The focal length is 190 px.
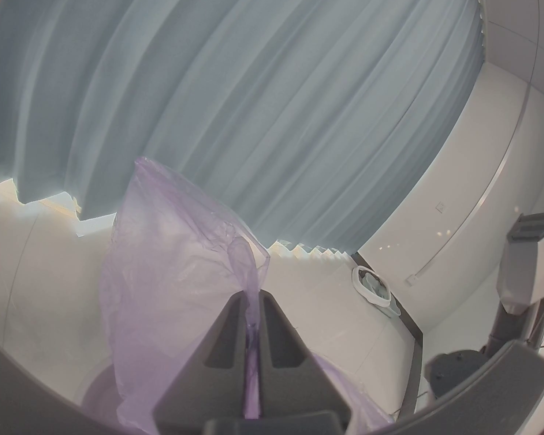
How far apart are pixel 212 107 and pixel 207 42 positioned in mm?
165

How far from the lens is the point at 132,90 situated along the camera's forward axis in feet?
0.88

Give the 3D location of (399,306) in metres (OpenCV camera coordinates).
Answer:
(1.167, 0.815, 1.503)

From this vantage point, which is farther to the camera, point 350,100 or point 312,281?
point 312,281

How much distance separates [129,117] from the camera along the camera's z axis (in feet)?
1.02

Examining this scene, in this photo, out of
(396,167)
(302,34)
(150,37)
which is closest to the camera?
(150,37)

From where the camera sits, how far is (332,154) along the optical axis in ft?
2.48

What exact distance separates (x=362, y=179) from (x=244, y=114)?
725mm

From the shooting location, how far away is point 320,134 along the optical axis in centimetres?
62.8

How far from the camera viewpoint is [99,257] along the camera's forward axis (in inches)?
15.96

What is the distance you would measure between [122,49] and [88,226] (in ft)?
1.69

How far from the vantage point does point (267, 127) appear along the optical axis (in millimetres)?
518

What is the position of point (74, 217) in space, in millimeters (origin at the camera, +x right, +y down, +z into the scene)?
(-602, 19, 399)

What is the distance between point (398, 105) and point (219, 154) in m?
0.85

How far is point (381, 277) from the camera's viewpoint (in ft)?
5.41

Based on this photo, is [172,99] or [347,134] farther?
[347,134]

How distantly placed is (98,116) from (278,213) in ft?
2.39

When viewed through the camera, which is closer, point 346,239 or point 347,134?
point 347,134

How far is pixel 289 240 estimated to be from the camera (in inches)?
41.45

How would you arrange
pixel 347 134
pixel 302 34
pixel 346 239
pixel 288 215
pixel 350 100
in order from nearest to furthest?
1. pixel 302 34
2. pixel 350 100
3. pixel 347 134
4. pixel 288 215
5. pixel 346 239

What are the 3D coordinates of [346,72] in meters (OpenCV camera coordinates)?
(0.267, -0.477, 0.514)

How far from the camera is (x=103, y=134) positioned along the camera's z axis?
28.7 centimetres

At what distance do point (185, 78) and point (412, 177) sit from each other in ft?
5.48
